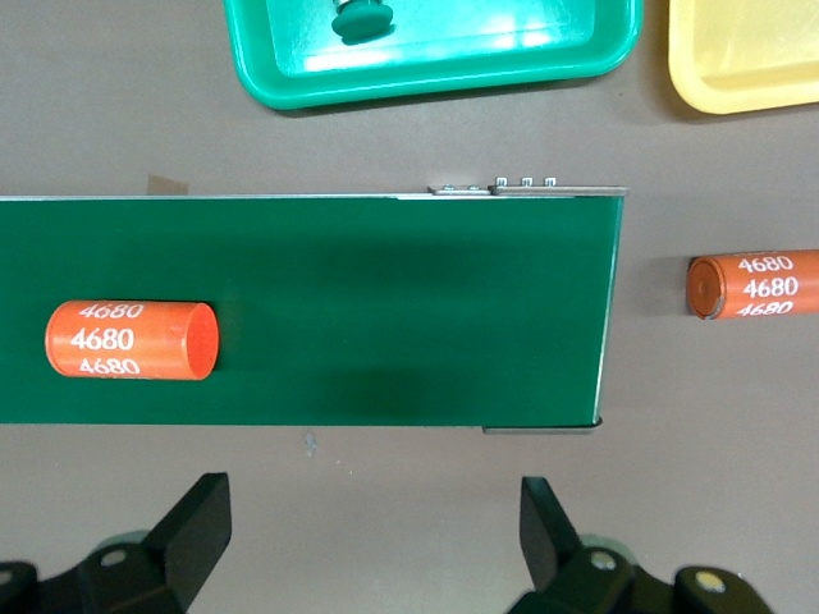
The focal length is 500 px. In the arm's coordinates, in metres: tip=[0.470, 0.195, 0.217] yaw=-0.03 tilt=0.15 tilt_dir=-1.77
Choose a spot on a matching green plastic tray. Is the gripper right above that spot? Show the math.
Matching green plastic tray: pixel (439, 45)
Where the gripper would land: (399, 341)
Error right in the image ≈ 0.026 m
Error up in the image ≈ 0.184 m
Image right, in the arm's axes = (cos(yaw), sin(yaw)) = (cos(-0.03), sin(-0.03)) = (1.000, -0.030)
Image up, in the arm's axes = (-sin(yaw), cos(yaw)) = (0.030, 1.000)
Move = error right × image right + error up × image up = 0.026 × (1.000, -0.030) + 0.184 × (0.030, 1.000) = (0.032, 0.183) m
Target = tip + move = (0.470, 0.195) + (0.032, 0.183) = (0.502, 0.378) m
Length of the move = √(0.032² + 0.183²) = 0.186 m
Lined up (within 0.02 m)? 0.186 ≥ 0.02, so no
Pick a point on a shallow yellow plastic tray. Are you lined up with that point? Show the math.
Shallow yellow plastic tray: pixel (740, 54)
Where the gripper would land: (399, 341)
Error right in the image ≈ 0.224 m
Error up in the image ≈ 0.177 m
Image right, in the arm's axes = (cos(yaw), sin(yaw)) = (cos(-0.03), sin(-0.03)) = (1.000, -0.030)
Image up, in the arm's axes = (-sin(yaw), cos(yaw)) = (0.030, 1.000)
Move = error right × image right + error up × image up = 0.224 × (1.000, -0.030) + 0.177 × (0.030, 1.000) = (0.229, 0.170) m
Target = tip + move = (0.470, 0.195) + (0.229, 0.170) = (0.699, 0.365) m
Length of the move = √(0.229² + 0.170²) = 0.285 m
Lined up (within 0.02 m)? 0.285 ≥ 0.02, so no
